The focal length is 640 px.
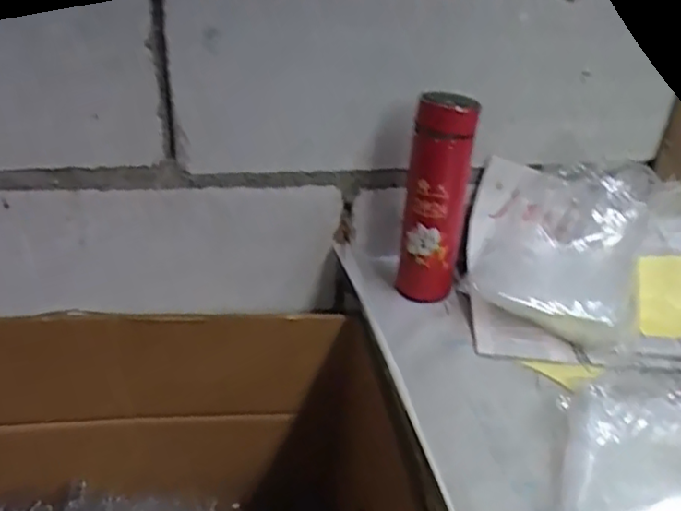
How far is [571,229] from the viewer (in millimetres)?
790

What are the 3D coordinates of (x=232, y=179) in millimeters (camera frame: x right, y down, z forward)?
(-131, -93, 777)

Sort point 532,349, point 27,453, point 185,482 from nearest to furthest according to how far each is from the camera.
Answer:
point 532,349 < point 27,453 < point 185,482

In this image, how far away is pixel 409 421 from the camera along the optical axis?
0.606m

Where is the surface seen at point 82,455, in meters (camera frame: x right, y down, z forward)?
(-0.316, 0.245, 0.782)

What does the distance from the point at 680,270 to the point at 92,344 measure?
26.99 inches

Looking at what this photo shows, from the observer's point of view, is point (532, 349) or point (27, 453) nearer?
point (532, 349)

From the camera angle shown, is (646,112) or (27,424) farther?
(646,112)

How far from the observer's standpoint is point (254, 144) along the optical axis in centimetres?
101.3

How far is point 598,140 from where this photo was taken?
2.739 ft

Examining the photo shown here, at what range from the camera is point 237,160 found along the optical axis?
98.7cm

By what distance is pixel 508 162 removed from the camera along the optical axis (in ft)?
2.728

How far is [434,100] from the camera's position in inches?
26.53

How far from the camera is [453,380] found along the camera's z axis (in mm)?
624

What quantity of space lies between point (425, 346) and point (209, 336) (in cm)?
24.3

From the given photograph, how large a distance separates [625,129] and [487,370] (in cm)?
40.4

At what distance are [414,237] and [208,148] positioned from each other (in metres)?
0.345

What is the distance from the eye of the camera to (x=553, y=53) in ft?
2.498

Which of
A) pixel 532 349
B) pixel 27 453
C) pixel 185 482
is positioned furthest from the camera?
pixel 185 482

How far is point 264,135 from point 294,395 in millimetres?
427

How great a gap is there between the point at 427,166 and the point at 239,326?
27.9 cm

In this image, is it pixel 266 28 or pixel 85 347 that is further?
pixel 266 28

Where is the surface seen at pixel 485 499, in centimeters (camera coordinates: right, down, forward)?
(11.4, 19.2, 50.3)
